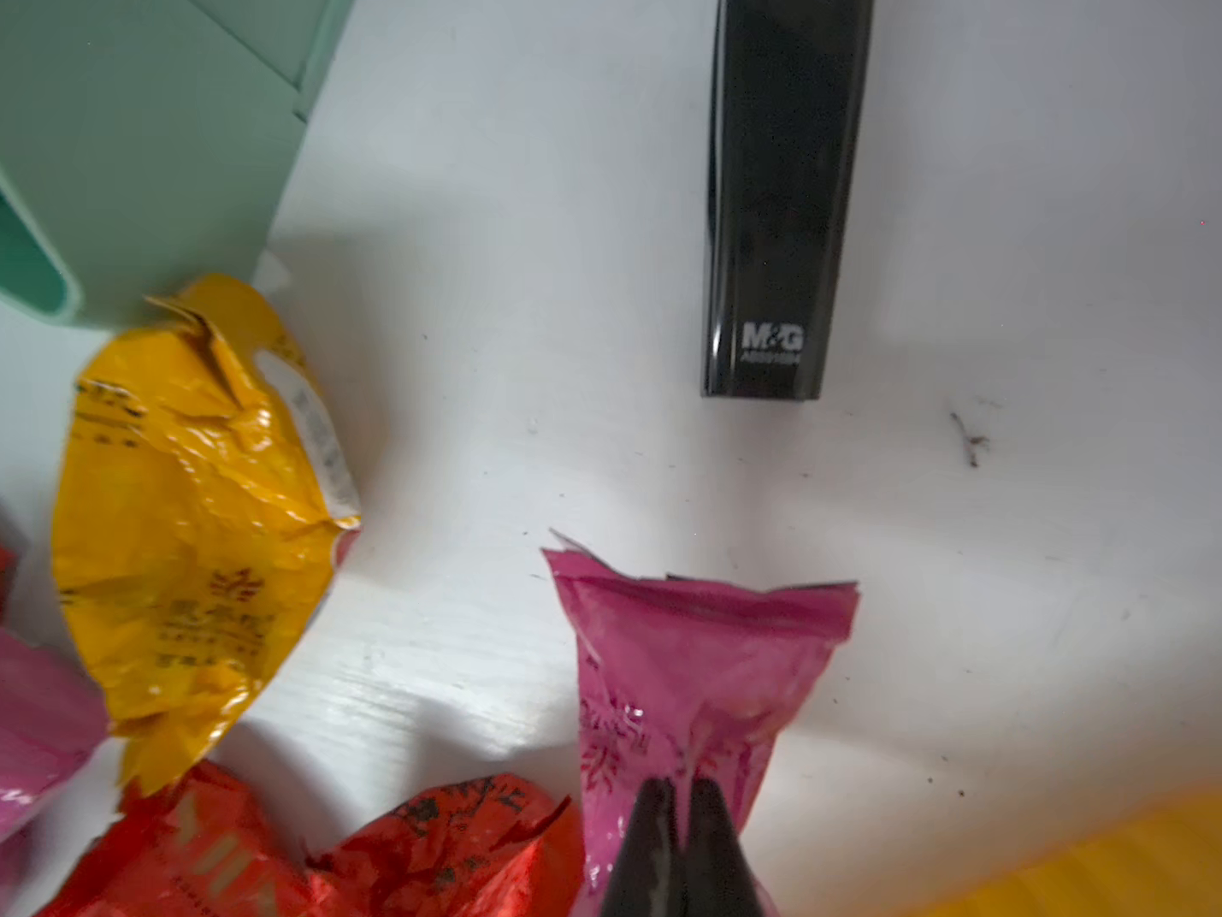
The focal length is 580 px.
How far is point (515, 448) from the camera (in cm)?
16.1
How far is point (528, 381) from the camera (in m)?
0.158
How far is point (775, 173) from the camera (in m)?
0.116
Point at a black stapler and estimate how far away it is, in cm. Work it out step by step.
Pixel: (782, 185)
Edge pixels: (708, 177), (850, 189)
Apparent span = √((850 - 708)² + (189 - 177)²) = 143 px
True span ≈ 2.9 cm
Depth = focal length × true span / apparent span = 580 × 2.9 / 143 = 11.8 cm
